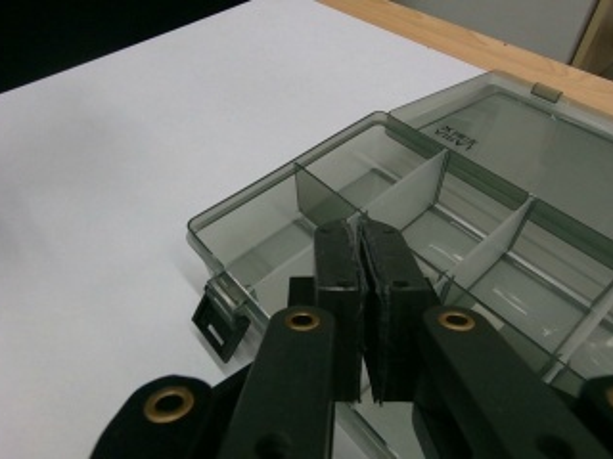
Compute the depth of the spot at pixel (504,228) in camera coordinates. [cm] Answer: 17.7
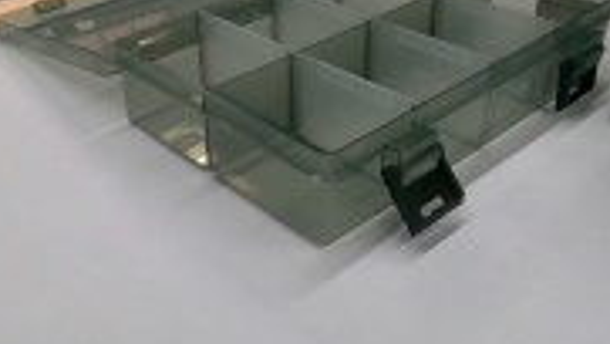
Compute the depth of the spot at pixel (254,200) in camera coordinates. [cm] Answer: 28.2
